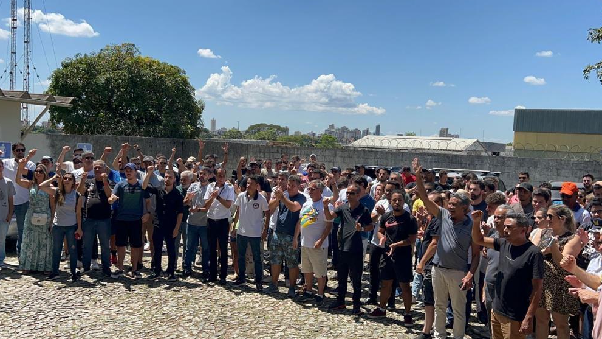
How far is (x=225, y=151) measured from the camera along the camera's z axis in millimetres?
11945

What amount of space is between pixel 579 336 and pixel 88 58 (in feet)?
83.5

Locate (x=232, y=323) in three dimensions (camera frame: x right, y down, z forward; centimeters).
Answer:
(-89, 200, 591)

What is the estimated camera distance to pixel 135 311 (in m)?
6.23

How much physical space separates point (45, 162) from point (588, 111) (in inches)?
1986

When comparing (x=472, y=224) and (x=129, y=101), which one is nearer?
(x=472, y=224)

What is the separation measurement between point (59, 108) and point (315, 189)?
75.1 feet

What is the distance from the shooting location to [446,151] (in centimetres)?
2019

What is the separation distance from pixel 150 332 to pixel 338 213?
2.94 metres

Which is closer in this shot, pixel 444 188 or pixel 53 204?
pixel 53 204

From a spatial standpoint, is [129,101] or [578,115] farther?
[578,115]

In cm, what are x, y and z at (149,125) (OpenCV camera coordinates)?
(-825, -238, 2486)

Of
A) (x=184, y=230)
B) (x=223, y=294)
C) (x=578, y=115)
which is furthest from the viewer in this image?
(x=578, y=115)

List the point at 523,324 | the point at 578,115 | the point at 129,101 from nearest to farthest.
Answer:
the point at 523,324 < the point at 129,101 < the point at 578,115

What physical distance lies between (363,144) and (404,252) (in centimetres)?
2278

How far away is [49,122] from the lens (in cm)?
2702

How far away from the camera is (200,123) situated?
89.6 ft

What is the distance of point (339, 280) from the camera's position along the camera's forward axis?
6.55 meters

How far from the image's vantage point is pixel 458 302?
519 cm

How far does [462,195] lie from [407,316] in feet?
6.14

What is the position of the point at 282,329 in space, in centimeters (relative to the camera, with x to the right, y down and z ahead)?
(-24, 203, 579)

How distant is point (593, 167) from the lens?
1497 centimetres

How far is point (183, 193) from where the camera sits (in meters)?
8.14
